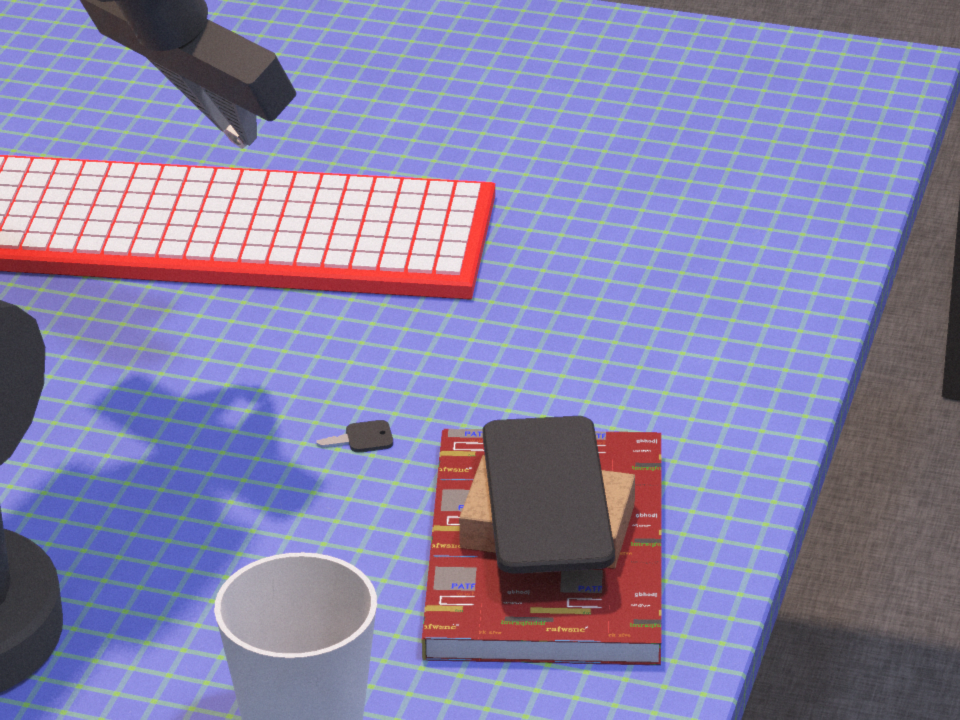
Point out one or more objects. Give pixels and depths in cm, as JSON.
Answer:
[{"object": "key", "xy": [362, 437], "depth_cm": 194.7}]

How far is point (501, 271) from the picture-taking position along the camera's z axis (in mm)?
2103

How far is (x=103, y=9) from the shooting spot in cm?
185.7

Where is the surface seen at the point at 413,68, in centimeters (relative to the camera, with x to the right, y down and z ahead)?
(-5.0, -22.0, 232.8)

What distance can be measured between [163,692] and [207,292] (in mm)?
404

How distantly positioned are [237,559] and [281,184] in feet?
1.29

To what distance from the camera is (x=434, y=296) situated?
2076 mm

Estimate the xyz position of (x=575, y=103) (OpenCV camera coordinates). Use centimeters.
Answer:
(7.1, -19.0, 228.2)

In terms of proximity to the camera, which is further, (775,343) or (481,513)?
(775,343)

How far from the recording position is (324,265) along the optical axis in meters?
2.08

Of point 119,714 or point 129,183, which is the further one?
point 129,183

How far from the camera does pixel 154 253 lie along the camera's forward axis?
2.10 meters

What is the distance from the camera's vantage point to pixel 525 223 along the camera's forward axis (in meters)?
2.15

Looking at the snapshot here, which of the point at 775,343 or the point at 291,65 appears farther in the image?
the point at 291,65

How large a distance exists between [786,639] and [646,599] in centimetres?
99.2

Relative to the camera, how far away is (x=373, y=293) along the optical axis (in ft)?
6.83

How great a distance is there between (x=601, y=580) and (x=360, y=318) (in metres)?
0.33

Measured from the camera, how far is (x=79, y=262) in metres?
2.10
